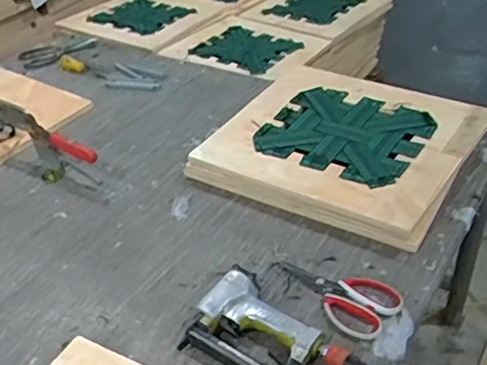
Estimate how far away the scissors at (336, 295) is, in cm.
84.6
